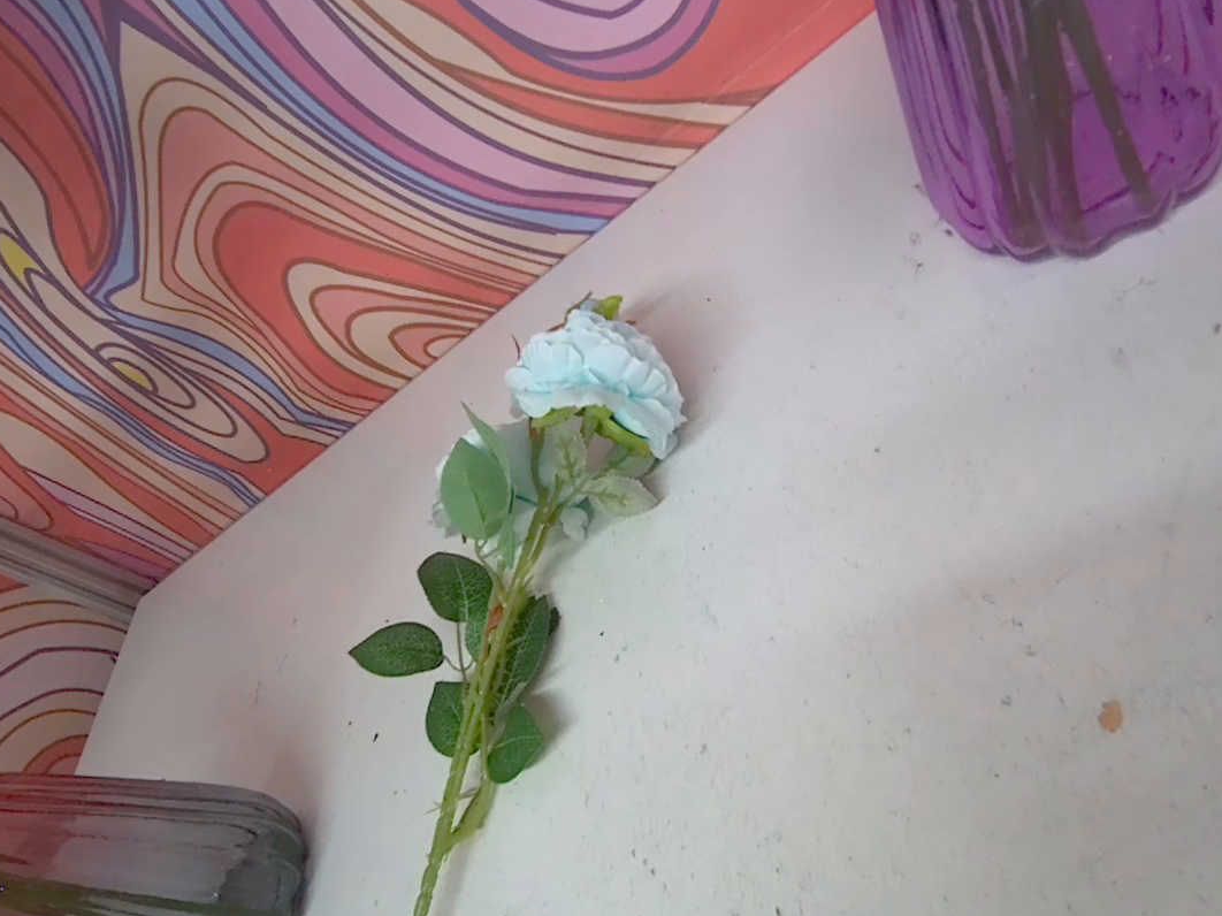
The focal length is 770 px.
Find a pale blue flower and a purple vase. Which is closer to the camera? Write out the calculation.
Pale blue flower: at (582, 366), depth: about 32.4 cm
Purple vase: at (1072, 6), depth: about 21.3 cm
Compare the depths: 21.3 < 32.4
Closer: purple vase
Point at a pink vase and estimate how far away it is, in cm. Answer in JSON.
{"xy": [99, 893], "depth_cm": 33.1}
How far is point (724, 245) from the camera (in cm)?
41.3
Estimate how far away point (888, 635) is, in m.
0.25
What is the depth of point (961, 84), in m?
0.24
